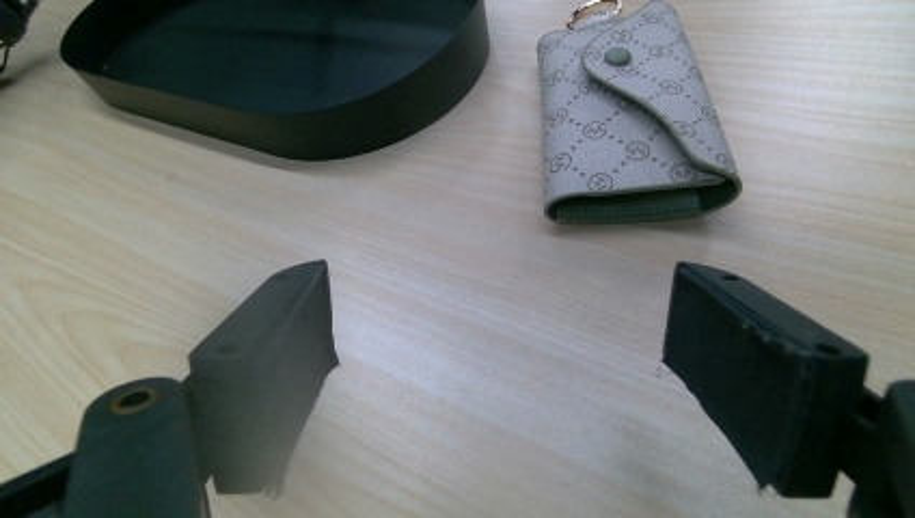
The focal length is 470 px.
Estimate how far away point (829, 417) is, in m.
0.065
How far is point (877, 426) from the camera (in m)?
0.061
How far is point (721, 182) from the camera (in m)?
0.162
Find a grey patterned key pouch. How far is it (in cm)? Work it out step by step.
Pixel: (637, 154)
Endpoints: (543, 149), (708, 97)
Apparent size = sqrt((708 - 543)^2 + (149 - 97)^2) = 173 px
Actual size ≈ 6.2 cm
Depth = focal length * actual size / apparent size = 470 * 6.2 / 173 = 16.8 cm
